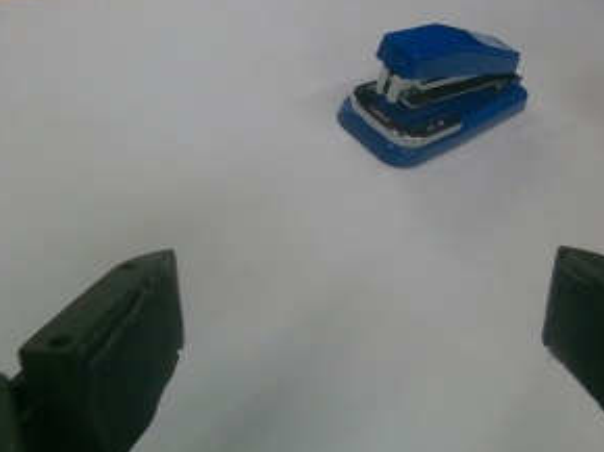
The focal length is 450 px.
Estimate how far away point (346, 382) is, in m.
0.159
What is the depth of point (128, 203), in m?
0.192
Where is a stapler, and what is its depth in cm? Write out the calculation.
Pixel: (446, 92)
Edges: (346, 130), (505, 44)
Apparent size = sqrt((505 - 346)^2 + (130 - 44)^2) = 181 px
Physical size: about 10.7 cm
Depth = focal length * physical size / apparent size = 450 * 10.7 / 181 = 26.6 cm
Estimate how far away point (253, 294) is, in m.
0.175
